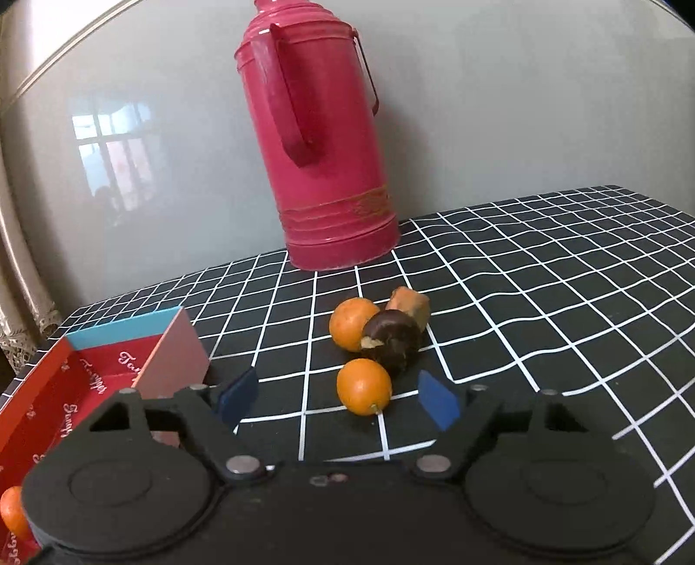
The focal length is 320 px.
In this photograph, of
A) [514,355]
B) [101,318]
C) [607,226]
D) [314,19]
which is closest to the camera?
[514,355]

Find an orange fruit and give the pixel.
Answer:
(11, 511)

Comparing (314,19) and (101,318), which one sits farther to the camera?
(101,318)

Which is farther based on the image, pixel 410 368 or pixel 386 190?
pixel 386 190

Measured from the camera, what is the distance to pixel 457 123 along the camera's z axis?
426 millimetres

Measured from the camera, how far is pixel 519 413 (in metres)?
0.077

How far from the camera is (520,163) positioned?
451mm

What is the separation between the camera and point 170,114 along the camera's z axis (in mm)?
398

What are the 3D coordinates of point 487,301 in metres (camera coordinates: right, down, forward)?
(0.119, 0.005, 0.244)

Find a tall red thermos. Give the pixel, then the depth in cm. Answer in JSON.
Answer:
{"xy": [317, 144], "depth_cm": 30.2}

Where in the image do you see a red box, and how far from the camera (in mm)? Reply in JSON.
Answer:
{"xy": [94, 378], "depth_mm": 257}

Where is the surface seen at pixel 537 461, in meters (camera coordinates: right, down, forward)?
(0.043, 0.036, 0.054)

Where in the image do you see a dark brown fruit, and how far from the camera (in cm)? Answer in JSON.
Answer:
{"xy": [393, 340], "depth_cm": 19.3}

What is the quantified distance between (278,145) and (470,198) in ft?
1.064

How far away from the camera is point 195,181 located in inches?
17.69

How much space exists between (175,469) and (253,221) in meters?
0.467

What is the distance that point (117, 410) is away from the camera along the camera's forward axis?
0.247 ft

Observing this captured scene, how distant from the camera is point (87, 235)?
1.548ft

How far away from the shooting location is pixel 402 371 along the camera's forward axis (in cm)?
20.1

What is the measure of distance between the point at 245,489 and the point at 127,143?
574mm

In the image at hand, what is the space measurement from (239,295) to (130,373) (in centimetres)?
15.7
